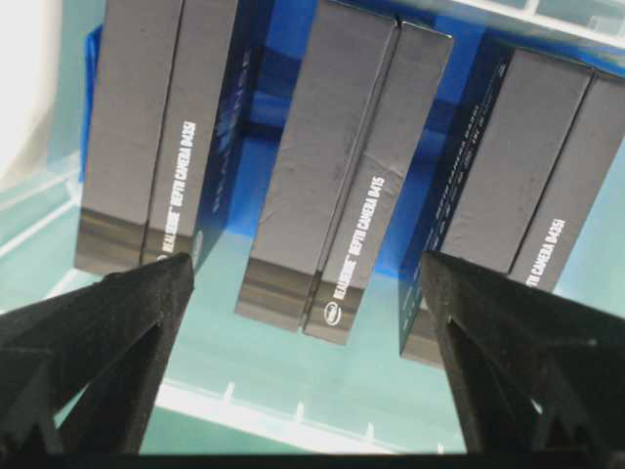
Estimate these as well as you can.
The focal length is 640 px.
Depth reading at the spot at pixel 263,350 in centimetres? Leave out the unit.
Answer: 31.4
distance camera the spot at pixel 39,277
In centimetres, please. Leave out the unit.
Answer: 31.8
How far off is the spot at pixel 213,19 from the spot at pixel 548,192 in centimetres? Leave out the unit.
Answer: 15.1
